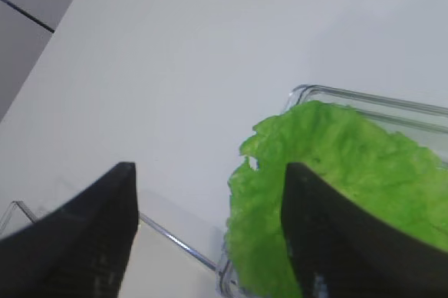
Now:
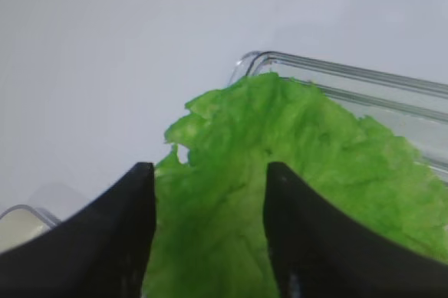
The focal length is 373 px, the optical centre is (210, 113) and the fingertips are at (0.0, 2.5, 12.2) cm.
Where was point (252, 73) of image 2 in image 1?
[301, 101]
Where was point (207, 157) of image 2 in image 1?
[266, 163]
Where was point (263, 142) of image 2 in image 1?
[312, 153]
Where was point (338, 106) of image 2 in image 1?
[373, 124]
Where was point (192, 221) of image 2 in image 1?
[261, 209]
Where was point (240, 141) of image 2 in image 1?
[292, 151]
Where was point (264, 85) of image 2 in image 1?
[308, 109]
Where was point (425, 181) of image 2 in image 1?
[445, 183]
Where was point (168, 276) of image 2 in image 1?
[245, 246]
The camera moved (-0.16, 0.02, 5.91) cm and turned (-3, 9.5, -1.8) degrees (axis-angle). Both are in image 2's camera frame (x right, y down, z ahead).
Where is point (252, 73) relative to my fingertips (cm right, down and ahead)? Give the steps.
In image 1: (301, 101)
Lens distortion: small
With the camera's turn undone = (301, 101) rotated by (3, -9.5, 1.8) degrees = (238, 84)
Shift in x = 238 - 252 = -14 px
Pixels from centre = 238 - 210 = 28 px
Depth = (focal length × move right - pixels from centre × move ahead) / shift = (373 × (-0.16) - 28 × 5.91) / (-14) = (-59.68 - 165.48) / (-14) = -225.16 / (-14) = 16.1 cm
Right of the camera = (x - centre x) × depth / focal length = (252 - 210) × 16.1 / 373 = 1.8 cm
Down from the camera = (y - centre y) × depth / focal length = (73 - 113) × 16.1 / 373 = -1.7 cm
Offset = (right, down, depth) - fingertips = (1.8, -1.7, 16.1) - (0.0, 2.5, 12.2) = (1.8, -4.2, 3.9) cm
Would the fingertips close on that exact spot? no
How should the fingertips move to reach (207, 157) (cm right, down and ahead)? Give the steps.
In image 1: (266, 163)
Lens distortion: small
With the camera's turn undone = (266, 163) rotated by (3, -9.5, 1.8) degrees = (202, 144)
Shift in y = 144 - 157 = -13 px
Pixels from centre = 144 - 113 = 31 px
Depth = (focal length × move down - pixels from centre × move ahead) / shift = (373 × 0.02 - 31 × 5.91) / (-13) = (7.46 - 183.21) / (-13) = -175.75 / (-13) = 13.5 cm
Right of the camera = (x - centre x) × depth / focal length = (207 - 210) × 13.5 / 373 = -0.1 cm
Down from the camera = (y - centre y) × depth / focal length = (157 - 113) × 13.5 / 373 = 1.6 cm
Offset = (right, down, depth) - fingertips = (-0.1, 1.6, 13.5) - (0.0, 2.5, 12.2) = (-0.1, -0.9, 1.3) cm
Would the fingertips close on that exact spot? no
